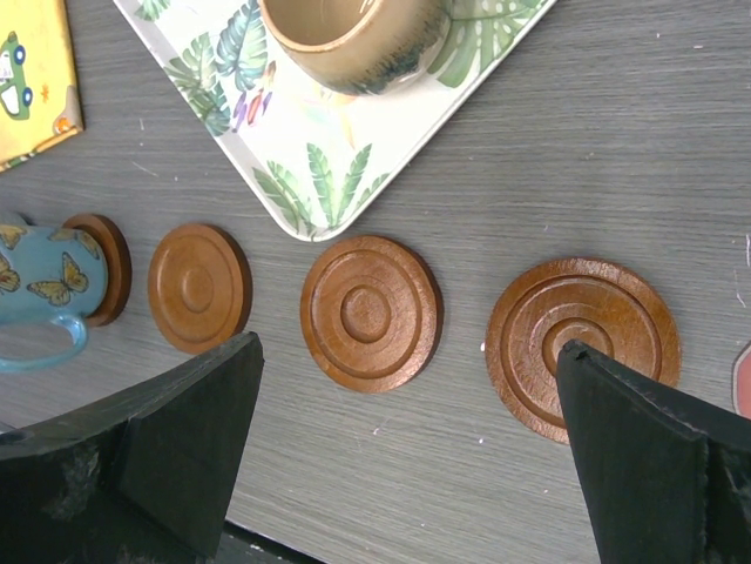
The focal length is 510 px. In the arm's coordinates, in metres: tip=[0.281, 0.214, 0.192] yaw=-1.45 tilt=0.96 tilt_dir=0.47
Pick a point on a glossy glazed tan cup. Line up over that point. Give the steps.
Glossy glazed tan cup: at (365, 44)
Going straight down, the gripper lands at: (535, 319)
Gap right in the picture ~ -0.065 m
Gap up in the picture ~ 0.141 m
Picture right, in the arm's axes = (cos(yaw), sin(yaw)) = (cos(-1.45), sin(-1.45)) = (0.121, -0.993)
Picture up, in the arm's axes = (-sin(yaw), cos(yaw)) = (0.993, 0.121)
Move = gap right * picture right + gap up * picture up = -0.065 * (0.121, -0.993) + 0.141 * (0.993, 0.121) = (0.132, 0.082) m
Target = tip + move = (0.281, 0.214) + (0.132, 0.082) = (0.413, 0.296) m
Length of the move = sqrt(0.132**2 + 0.082**2) = 0.155 m
Lined up already (within 0.02 m)? 0.155 >= 0.02, so no
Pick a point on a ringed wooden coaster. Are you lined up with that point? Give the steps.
Ringed wooden coaster: at (579, 299)
Going straight down, the gripper lands at: (535, 319)
Gap right in the picture ~ 0.026 m
Gap up in the picture ~ 0.012 m
Picture right, in the arm's axes = (cos(yaw), sin(yaw)) = (cos(-1.45), sin(-1.45)) = (0.121, -0.993)
Picture up, in the arm's axes = (-sin(yaw), cos(yaw)) = (0.993, 0.121)
Move = gap right * picture right + gap up * picture up = 0.026 * (0.121, -0.993) + 0.012 * (0.993, 0.121) = (0.015, -0.024) m
Target = tip + move = (0.281, 0.214) + (0.015, -0.024) = (0.296, 0.190) m
Length of the move = sqrt(0.015**2 + (-0.024)**2) = 0.028 m
Lined up (within 0.02 m)? 0.028 >= 0.02, so no
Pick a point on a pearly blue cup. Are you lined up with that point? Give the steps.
Pearly blue cup: at (9, 273)
Going straight down, the gripper lands at: (535, 319)
Gap right in the picture ~ -0.389 m
Gap up in the picture ~ 0.030 m
Picture right, in the arm's axes = (cos(yaw), sin(yaw)) = (cos(-1.45), sin(-1.45)) = (0.121, -0.993)
Picture up, in the arm's axes = (-sin(yaw), cos(yaw)) = (0.993, 0.121)
Move = gap right * picture right + gap up * picture up = -0.389 * (0.121, -0.993) + 0.030 * (0.993, 0.121) = (-0.017, 0.390) m
Target = tip + move = (0.281, 0.214) + (-0.017, 0.390) = (0.264, 0.604) m
Length of the move = sqrt((-0.017)**2 + 0.390**2) = 0.390 m
Lined up (within 0.02 m)? 0.390 >= 0.02, so no
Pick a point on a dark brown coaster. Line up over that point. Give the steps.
Dark brown coaster: at (200, 269)
Going straight down, the gripper lands at: (535, 319)
Gap right in the picture ~ -0.278 m
Gap up in the picture ~ 0.034 m
Picture right, in the arm's axes = (cos(yaw), sin(yaw)) = (cos(-1.45), sin(-1.45)) = (0.121, -0.993)
Picture up, in the arm's axes = (-sin(yaw), cos(yaw)) = (0.993, 0.121)
Move = gap right * picture right + gap up * picture up = -0.278 * (0.121, -0.993) + 0.034 * (0.993, 0.121) = (0.000, 0.280) m
Target = tip + move = (0.281, 0.214) + (0.000, 0.280) = (0.281, 0.494) m
Length of the move = sqrt(0.000**2 + 0.280**2) = 0.280 m
Lined up already (within 0.02 m)? 0.280 >= 0.02, so no
